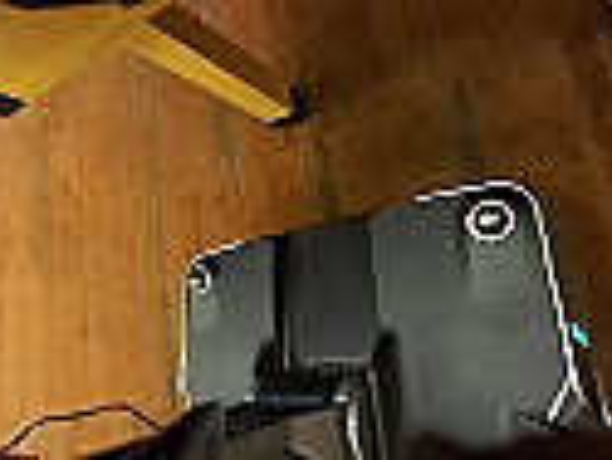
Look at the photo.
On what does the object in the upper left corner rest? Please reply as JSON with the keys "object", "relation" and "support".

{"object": "yellow legs", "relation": "on", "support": "brown floor"}

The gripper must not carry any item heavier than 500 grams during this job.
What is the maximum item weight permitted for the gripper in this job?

The maximum permitted item weight is 500 grams.

i need the depth for the yellow leg at 217,75
[centimeters] Reply in plain English.

Roughly 84.3 centimetres from the viewpoint.

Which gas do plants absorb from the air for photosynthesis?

Plants absorb carbon dioxide from the air for photosynthesis.

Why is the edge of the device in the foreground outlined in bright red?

The outline is white, not red.

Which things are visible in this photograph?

A yellow object with dark-tipped legs, a brown wood-like floor and a dark grey device are visible.

